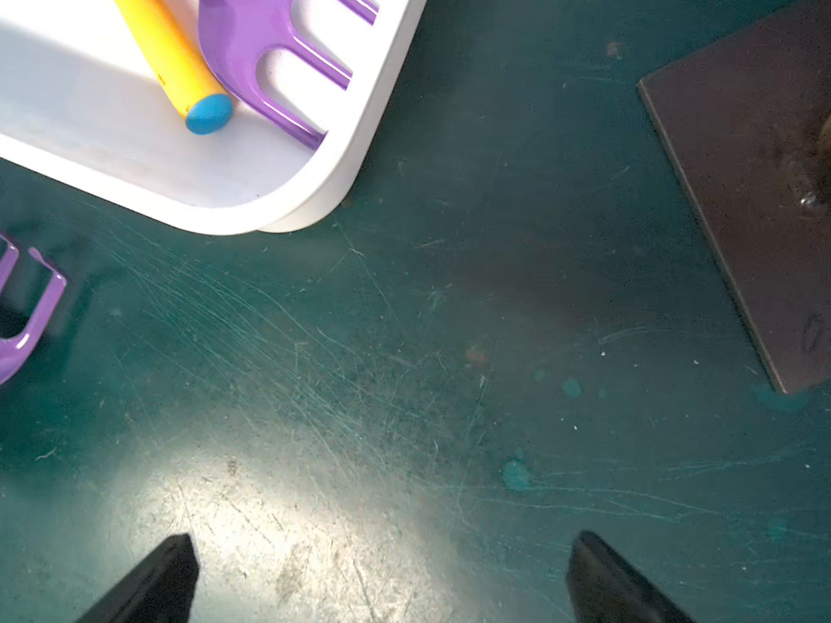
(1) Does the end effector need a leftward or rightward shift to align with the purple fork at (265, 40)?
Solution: left
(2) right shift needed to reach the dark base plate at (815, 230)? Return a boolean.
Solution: true
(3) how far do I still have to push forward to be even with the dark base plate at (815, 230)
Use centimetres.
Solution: 12.1 cm
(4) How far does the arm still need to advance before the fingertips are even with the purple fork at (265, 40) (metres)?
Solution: 0.185 m
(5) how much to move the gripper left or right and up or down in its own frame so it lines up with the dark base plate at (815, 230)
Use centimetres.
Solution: 19.2 cm right, then 4.2 cm up
